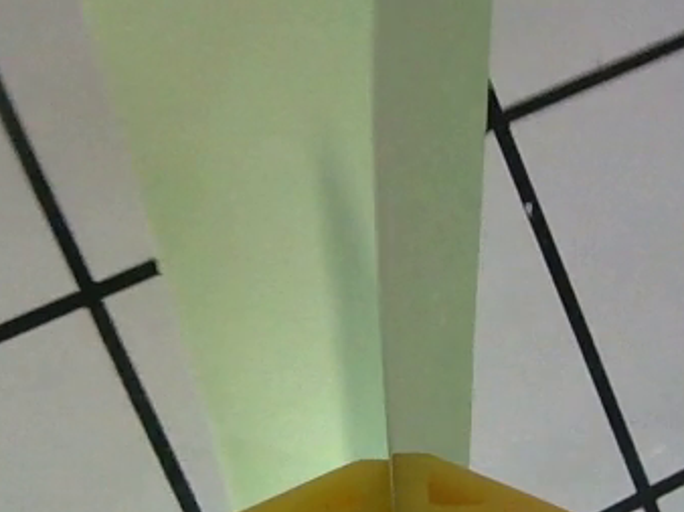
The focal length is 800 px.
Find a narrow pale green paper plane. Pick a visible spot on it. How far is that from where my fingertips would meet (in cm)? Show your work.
Where the fingertips would meet: at (391, 506), depth ≈ 9.3 cm
Narrow pale green paper plane: at (290, 45), depth ≈ 17.6 cm
Forward = object depth - fingertip depth = 17.6 - 9.3 = 8.3 cm
Right of the fingertips ≈ -2.0 cm
Down from the fingertips ≈ -7.1 cm
Distance = sqrt(forward^2 + right^2 + down^2) = sqrt(8.3^2 + (-2.0)^2 + (-7.1)^2) = 11.1 cm
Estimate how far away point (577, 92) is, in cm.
19.0
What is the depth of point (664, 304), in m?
0.196
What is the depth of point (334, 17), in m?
0.176
